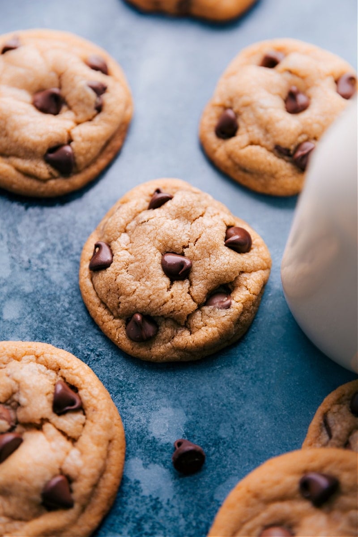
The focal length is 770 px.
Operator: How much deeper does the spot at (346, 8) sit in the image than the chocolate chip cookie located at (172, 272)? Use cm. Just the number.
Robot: 6.3
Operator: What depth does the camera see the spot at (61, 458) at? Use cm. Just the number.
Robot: 25.1
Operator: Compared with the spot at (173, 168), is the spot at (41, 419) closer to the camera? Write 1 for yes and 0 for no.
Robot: 1
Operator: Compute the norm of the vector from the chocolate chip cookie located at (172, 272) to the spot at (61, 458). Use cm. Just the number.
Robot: 7.3
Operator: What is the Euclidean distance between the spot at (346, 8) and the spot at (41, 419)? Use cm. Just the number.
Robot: 21.5
